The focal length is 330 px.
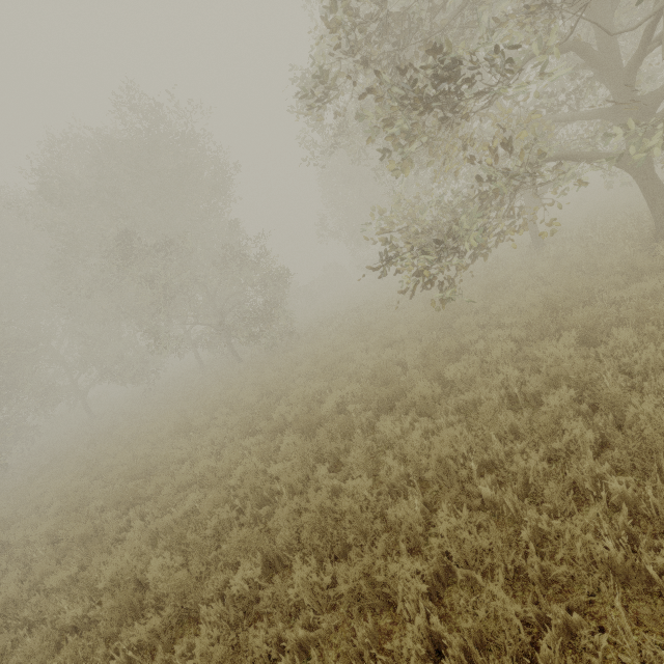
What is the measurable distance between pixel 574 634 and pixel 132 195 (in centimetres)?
2146

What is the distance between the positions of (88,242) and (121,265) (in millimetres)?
5672

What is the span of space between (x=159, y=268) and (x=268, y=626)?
15661 millimetres

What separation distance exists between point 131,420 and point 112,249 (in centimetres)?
897

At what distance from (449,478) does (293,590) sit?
2328 mm

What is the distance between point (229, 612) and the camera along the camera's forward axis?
4031 mm

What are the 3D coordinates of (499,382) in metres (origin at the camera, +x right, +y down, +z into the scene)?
(2.93, 0.88, 5.80)

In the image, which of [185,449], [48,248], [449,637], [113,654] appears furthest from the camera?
[48,248]

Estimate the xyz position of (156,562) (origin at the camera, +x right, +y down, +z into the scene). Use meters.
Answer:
(-2.64, 3.46, 4.98)

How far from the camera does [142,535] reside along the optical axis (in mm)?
6258

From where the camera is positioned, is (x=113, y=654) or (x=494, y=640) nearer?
(x=494, y=640)

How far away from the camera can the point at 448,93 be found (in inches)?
191

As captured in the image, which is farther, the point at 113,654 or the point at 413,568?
the point at 113,654

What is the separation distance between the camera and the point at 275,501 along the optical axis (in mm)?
5988

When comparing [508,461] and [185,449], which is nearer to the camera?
[508,461]

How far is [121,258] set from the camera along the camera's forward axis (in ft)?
45.7

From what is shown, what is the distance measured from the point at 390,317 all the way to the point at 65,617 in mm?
11322

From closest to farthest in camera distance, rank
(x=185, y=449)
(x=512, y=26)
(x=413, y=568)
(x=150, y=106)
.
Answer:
1. (x=413, y=568)
2. (x=512, y=26)
3. (x=185, y=449)
4. (x=150, y=106)

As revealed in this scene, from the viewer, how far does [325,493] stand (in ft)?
15.9

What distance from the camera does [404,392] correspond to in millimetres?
7055

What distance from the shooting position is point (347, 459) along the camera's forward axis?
570 centimetres

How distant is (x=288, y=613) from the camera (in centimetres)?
384
